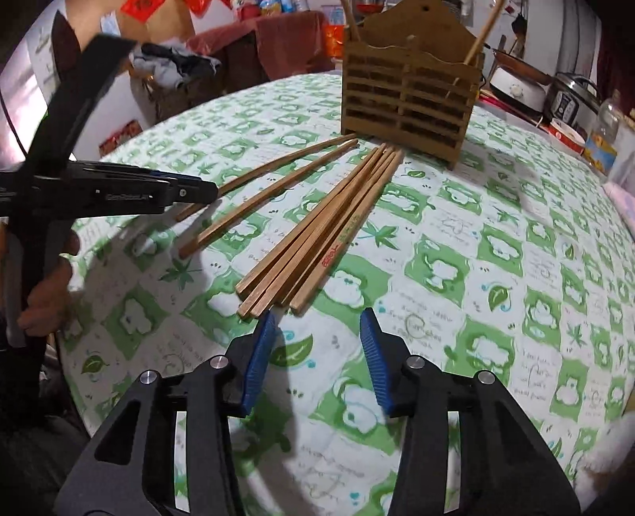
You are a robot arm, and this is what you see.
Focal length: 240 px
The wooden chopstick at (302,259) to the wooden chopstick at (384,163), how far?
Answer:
~135 millimetres.
